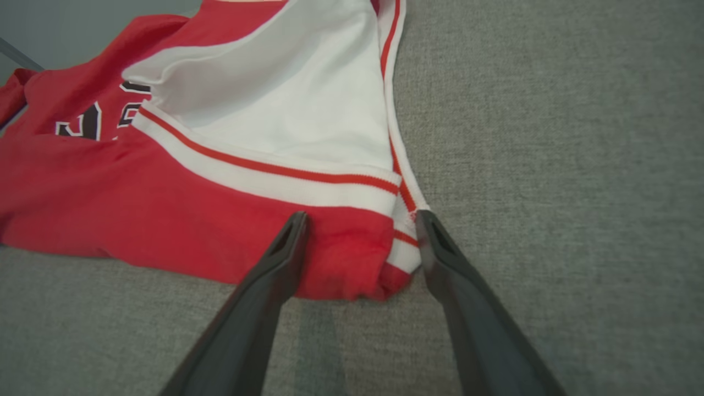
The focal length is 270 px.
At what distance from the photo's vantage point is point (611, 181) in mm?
88

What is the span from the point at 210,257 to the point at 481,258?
0.107m

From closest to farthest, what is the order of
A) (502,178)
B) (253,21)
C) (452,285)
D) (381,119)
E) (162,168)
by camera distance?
(452,285) < (502,178) < (381,119) < (162,168) < (253,21)

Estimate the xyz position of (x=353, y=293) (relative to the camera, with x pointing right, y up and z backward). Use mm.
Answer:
(1, -33, -92)

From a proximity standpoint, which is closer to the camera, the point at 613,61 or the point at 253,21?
the point at 613,61

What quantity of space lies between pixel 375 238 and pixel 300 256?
26 millimetres

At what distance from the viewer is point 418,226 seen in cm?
9.6

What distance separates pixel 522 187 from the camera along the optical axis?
0.309 ft

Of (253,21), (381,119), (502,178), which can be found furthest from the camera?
(253,21)

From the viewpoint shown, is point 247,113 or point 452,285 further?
point 247,113

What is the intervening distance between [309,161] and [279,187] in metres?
0.017

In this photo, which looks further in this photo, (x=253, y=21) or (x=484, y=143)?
(x=253, y=21)

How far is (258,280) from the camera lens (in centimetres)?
7.4

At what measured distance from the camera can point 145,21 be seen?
0.697 ft

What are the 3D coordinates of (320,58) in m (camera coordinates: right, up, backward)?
(-0.016, 0.072, -0.141)

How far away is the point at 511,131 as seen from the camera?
0.104m

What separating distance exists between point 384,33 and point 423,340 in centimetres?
14.3

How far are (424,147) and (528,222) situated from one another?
0.046 m

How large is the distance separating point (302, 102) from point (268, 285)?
0.095m

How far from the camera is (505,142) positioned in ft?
0.337

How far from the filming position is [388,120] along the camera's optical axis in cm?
11.9

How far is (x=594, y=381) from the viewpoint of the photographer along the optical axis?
0.230ft

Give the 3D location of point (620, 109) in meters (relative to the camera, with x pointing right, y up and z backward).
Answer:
(0.100, 0.032, -0.097)
